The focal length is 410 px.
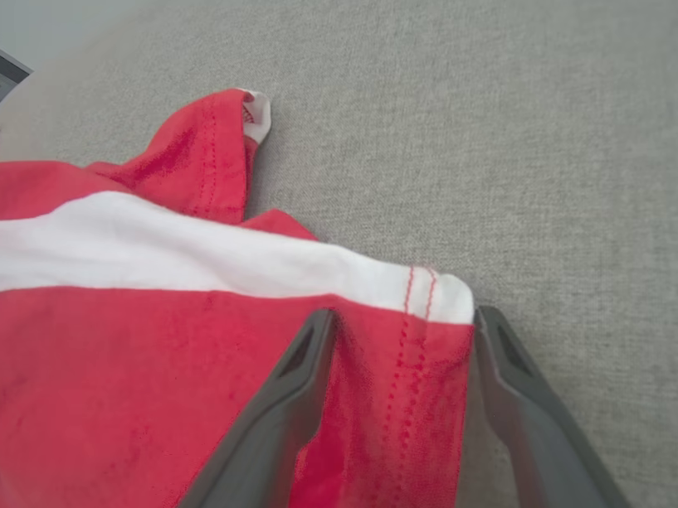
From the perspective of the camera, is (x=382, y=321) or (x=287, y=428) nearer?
(x=287, y=428)

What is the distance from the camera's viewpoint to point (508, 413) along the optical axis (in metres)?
0.07

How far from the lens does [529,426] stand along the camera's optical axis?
66 millimetres

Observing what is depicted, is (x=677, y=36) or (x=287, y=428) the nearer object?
(x=287, y=428)

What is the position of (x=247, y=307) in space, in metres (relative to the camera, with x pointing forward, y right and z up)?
(0.138, -0.029, -0.018)

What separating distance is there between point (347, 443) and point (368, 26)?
6.56 inches

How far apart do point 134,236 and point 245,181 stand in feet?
0.15

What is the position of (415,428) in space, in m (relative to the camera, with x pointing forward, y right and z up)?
(0.098, 0.019, -0.044)

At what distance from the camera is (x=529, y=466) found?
0.06m

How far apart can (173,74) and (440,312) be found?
0.767 ft

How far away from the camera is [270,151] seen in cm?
18.3

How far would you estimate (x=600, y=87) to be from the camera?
11.3 cm

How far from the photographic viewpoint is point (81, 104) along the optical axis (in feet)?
1.09

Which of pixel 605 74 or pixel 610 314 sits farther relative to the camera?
pixel 605 74

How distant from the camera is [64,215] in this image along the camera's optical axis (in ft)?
0.63

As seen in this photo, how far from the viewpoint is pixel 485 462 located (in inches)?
3.74

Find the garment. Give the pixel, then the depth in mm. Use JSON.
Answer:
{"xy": [119, 350], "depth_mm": 157}

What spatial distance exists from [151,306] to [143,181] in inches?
2.49
